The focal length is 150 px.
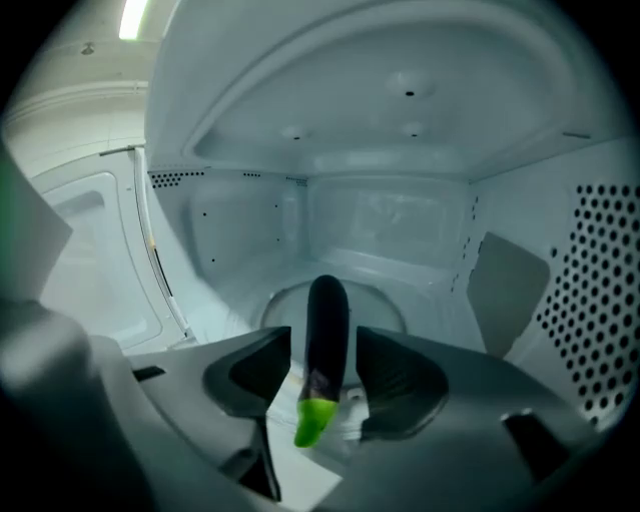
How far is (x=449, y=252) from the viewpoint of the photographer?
20.1 cm

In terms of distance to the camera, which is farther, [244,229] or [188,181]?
[244,229]

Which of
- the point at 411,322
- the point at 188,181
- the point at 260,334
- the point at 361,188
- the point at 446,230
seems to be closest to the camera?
the point at 260,334

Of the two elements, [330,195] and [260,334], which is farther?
[330,195]

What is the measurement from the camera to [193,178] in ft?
0.421

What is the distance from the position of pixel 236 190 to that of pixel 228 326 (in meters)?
0.175

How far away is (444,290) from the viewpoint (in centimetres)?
20.1

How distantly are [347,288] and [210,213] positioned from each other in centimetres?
21.5

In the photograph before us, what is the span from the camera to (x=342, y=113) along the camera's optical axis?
0.335 feet

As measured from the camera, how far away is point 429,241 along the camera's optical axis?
0.217 meters

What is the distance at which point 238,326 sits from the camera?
15.4cm

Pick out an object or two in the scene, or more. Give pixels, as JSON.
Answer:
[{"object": "glass turntable", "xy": [376, 303]}, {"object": "dark purple eggplant", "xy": [328, 325]}]

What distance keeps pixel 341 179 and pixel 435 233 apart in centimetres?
18.7

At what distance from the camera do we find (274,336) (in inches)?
3.15

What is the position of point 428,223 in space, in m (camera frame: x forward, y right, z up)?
(0.210, 0.174, 0.051)

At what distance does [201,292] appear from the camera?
0.164 meters

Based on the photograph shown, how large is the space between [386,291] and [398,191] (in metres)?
0.161

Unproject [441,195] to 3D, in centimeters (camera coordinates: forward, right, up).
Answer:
(18.4, 18.4, 9.1)
